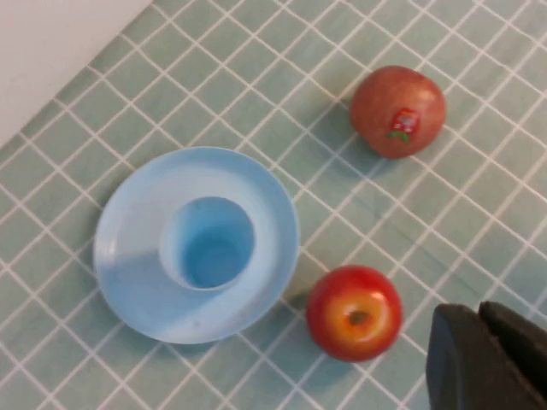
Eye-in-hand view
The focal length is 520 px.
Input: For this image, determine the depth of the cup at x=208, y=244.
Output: 47.3 centimeters
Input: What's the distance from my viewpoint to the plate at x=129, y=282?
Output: 48.3 centimeters
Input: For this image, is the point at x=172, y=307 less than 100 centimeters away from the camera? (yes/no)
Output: Yes
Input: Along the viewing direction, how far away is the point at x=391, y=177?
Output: 51.4 centimeters
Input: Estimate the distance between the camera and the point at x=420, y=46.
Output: 56.1 centimeters
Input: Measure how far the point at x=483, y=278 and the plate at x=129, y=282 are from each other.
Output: 32.6 centimeters
